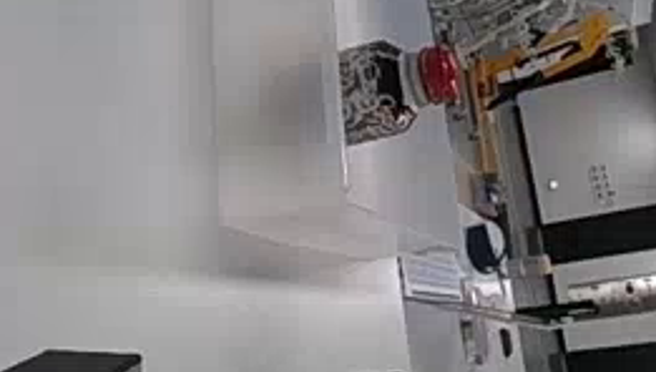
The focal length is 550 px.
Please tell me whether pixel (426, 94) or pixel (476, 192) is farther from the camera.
Pixel (476, 192)
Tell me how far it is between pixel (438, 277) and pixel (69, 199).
897 mm
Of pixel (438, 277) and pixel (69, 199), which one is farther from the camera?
Pixel (438, 277)
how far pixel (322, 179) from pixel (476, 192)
4343 mm
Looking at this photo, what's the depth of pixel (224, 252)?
340 mm
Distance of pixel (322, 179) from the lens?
308 mm
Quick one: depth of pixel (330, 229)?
376 mm
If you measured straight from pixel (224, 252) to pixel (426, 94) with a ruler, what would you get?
159 mm
